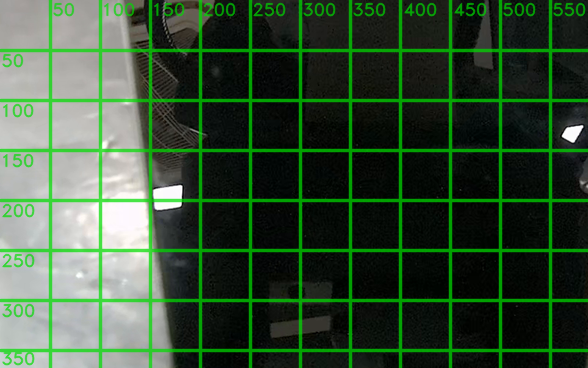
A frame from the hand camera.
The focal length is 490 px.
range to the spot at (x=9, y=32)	0.077m
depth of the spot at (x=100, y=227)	0.089m
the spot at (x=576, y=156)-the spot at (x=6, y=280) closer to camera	the spot at (x=576, y=156)
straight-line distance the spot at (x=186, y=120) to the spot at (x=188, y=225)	0.017m
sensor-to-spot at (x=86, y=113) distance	0.081m
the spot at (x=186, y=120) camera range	0.079m
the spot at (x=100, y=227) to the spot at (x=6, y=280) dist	0.020m
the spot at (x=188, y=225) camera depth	0.087m
